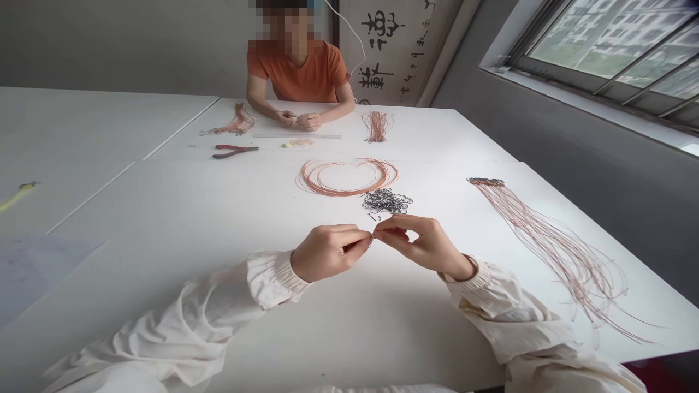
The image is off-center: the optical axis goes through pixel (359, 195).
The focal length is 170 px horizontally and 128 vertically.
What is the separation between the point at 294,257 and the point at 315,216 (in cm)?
18.9

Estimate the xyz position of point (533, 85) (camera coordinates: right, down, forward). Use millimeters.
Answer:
(789, -665, 782)

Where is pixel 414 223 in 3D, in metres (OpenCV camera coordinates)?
(0.067, 0.045, 0.212)

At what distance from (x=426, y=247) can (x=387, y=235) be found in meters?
0.05

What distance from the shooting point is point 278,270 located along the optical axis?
0.20 metres

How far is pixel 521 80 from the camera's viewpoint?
826 millimetres

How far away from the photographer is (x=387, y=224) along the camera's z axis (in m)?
0.23

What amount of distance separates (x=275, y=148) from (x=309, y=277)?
0.54 m

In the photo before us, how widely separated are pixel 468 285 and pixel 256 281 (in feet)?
0.81

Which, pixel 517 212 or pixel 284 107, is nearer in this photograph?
pixel 517 212

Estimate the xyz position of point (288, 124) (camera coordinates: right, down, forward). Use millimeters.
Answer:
(-258, -342, 618)

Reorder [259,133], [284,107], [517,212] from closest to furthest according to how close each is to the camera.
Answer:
[517,212], [259,133], [284,107]

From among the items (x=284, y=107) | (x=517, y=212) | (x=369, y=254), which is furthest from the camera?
(x=284, y=107)

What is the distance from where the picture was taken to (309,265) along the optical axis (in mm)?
199

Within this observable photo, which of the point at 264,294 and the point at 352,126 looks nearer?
the point at 264,294

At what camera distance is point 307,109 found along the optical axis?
2.693 feet

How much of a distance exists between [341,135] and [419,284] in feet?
2.12

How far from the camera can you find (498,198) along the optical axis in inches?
19.43

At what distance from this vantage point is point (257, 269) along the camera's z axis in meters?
0.20

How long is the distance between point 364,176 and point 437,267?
1.168 feet

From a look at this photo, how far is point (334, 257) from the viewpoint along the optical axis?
20.1 centimetres

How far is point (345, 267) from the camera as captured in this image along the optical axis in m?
0.21

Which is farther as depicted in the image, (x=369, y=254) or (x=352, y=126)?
(x=352, y=126)
